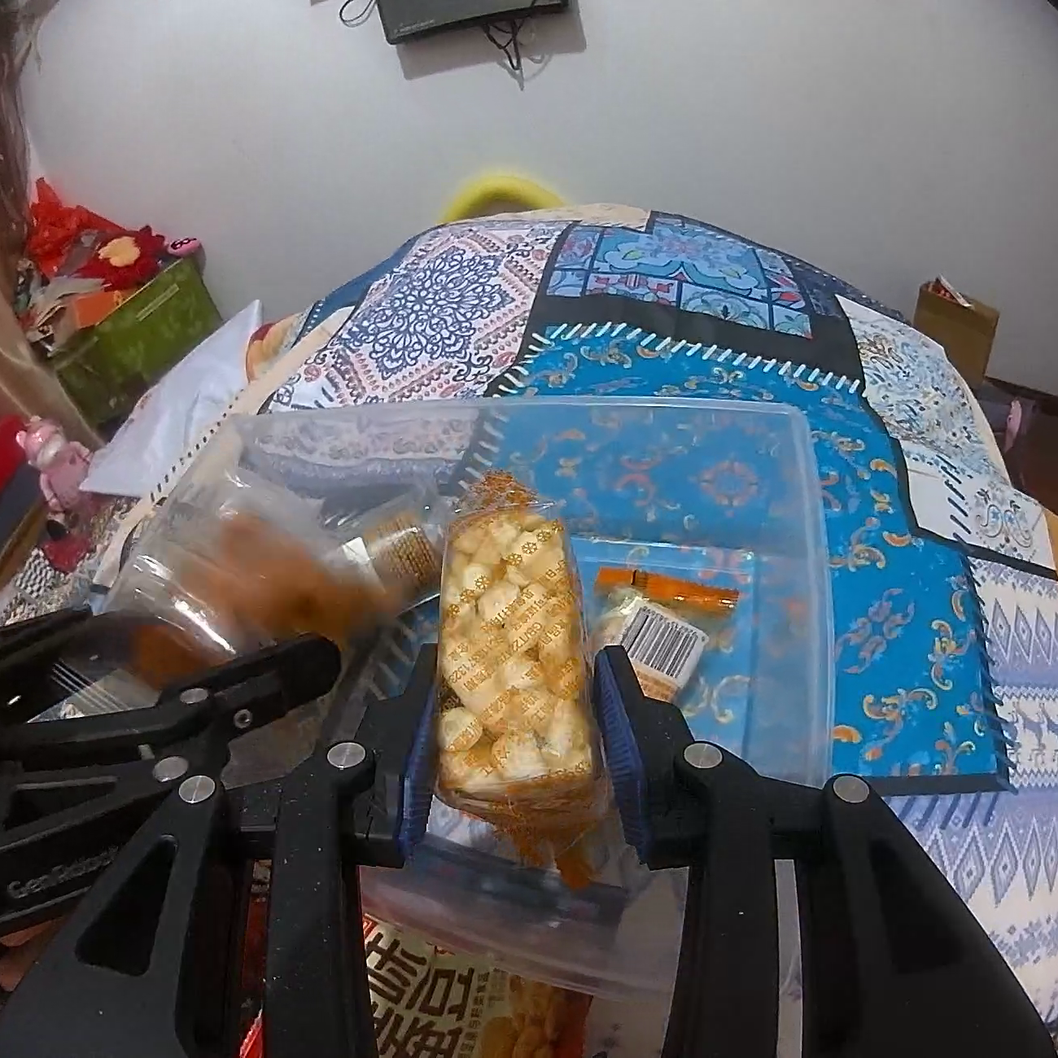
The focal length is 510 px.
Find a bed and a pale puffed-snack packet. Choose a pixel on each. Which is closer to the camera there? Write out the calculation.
Bed: pixel (940, 652), depth ≈ 14.3 cm
Pale puffed-snack packet: pixel (513, 644), depth ≈ 10.7 cm
Compare the depths: 10.7 < 14.3
Answer: pale puffed-snack packet
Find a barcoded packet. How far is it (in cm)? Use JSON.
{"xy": [659, 636], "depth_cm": 15.4}
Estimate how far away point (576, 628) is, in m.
0.109
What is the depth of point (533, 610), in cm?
11.1
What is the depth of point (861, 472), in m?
0.201
